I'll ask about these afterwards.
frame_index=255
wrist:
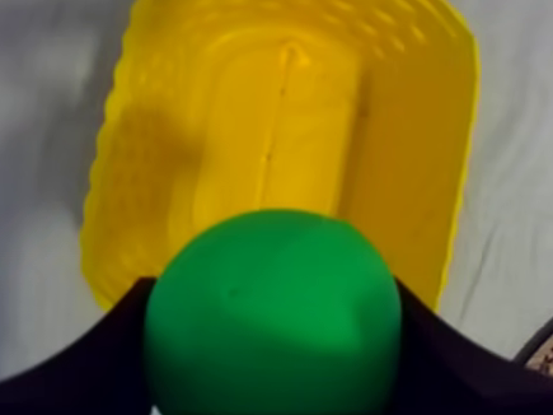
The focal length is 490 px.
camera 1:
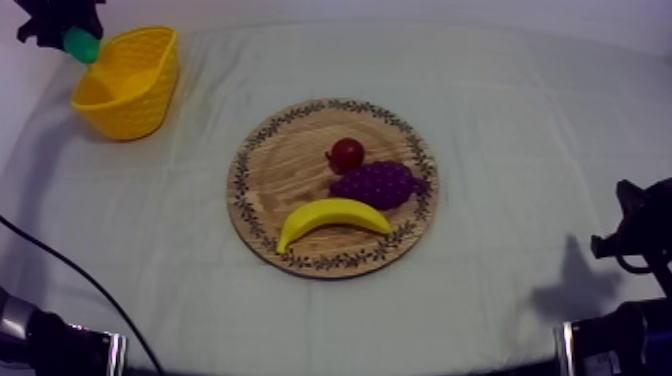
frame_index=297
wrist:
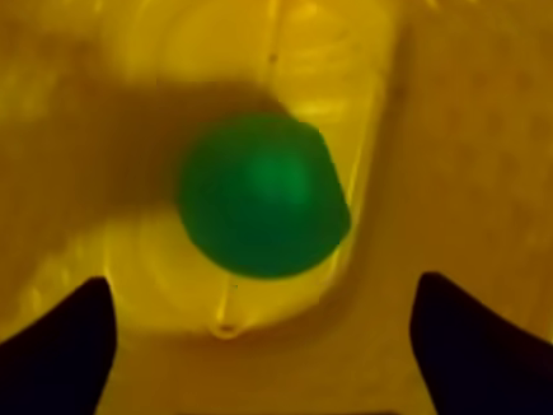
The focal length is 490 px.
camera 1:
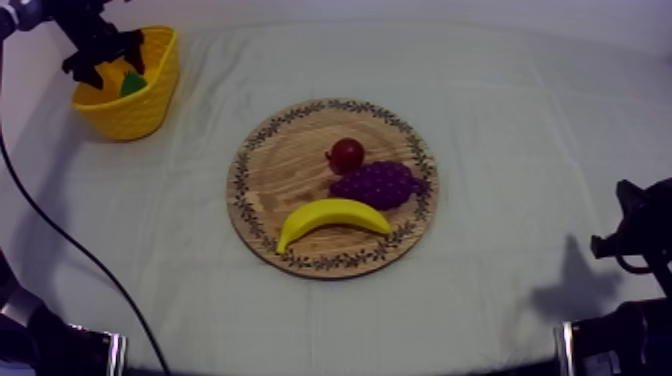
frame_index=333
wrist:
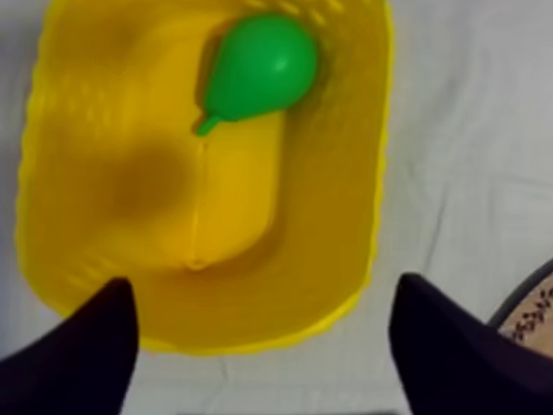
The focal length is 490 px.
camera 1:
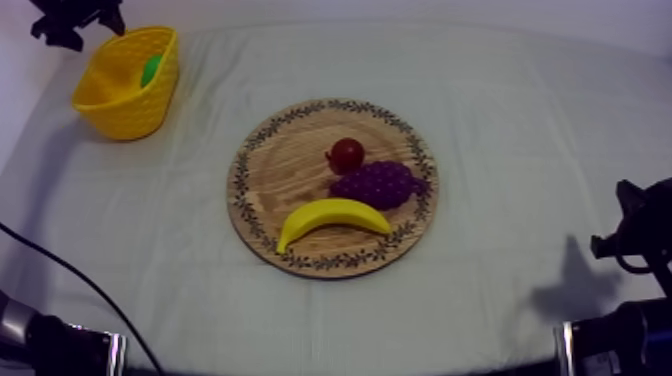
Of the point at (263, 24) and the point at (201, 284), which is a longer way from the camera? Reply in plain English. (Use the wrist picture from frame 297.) For the point at (263, 24) versus the point at (201, 284), the deeper object is the point at (201, 284).
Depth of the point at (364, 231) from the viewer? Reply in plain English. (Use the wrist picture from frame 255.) The camera is separated from the point at (364, 231) by 336mm.
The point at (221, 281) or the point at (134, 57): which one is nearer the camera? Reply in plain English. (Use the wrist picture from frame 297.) Of the point at (221, 281) and the point at (134, 57), the shallower in depth is the point at (134, 57).
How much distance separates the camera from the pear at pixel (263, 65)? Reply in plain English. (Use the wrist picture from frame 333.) The distance from the camera to the pear at pixel (263, 65) is 290mm.
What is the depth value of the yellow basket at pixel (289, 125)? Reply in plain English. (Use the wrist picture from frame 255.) The camera is separated from the yellow basket at pixel (289, 125) by 348mm.
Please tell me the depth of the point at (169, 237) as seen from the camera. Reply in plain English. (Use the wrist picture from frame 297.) The point at (169, 237) is at a depth of 224mm.
